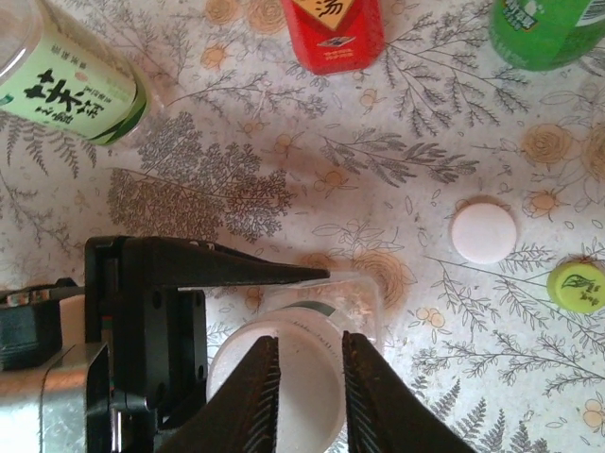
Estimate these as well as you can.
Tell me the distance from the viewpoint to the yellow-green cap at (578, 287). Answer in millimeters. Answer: I'd say 217mm.
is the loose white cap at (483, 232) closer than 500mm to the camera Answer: Yes
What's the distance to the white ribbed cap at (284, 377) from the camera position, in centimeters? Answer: Its depth is about 9.6cm.
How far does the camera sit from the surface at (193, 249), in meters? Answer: 0.154m.
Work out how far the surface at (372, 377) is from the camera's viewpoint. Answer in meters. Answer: The surface at (372, 377) sits about 0.069m away.
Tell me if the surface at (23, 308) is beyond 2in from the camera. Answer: Yes
